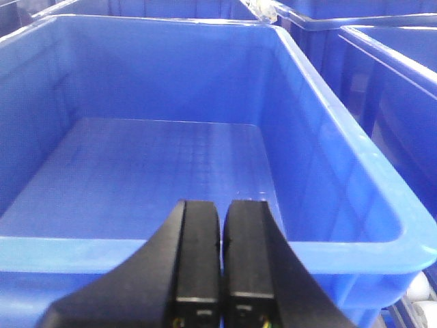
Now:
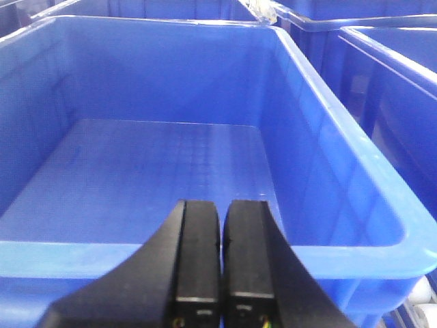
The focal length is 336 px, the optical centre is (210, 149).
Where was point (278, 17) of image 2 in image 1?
[278, 16]
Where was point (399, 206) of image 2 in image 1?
[397, 203]
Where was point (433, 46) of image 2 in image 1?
[432, 45]
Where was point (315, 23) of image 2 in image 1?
[316, 22]
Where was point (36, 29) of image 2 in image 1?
[37, 28]
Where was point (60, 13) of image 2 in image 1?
[61, 12]
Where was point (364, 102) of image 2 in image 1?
[364, 101]
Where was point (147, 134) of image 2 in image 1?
[148, 132]
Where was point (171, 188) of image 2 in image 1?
[171, 187]
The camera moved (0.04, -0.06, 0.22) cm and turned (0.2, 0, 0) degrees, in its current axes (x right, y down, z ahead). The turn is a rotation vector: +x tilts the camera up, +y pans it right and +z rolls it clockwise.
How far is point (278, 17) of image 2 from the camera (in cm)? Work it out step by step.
Match in image 1: (278, 16)
Lens distortion: small
With the camera's turn undone = (278, 16) rotated by (-0.2, 0, 0) degrees = (278, 17)
Shift in x = 278 - 278 = 0 px, too small to triangulate
Depth ≈ 66.6 cm
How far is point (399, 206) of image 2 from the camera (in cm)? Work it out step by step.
Match in image 1: (397, 203)
Lens distortion: small
With the camera's turn undone = (397, 203) rotated by (-0.2, 0, 0) degrees = (397, 204)
Shift in x = 397 - 399 = -2 px, too small to triangulate
Depth ≈ 15.6 cm
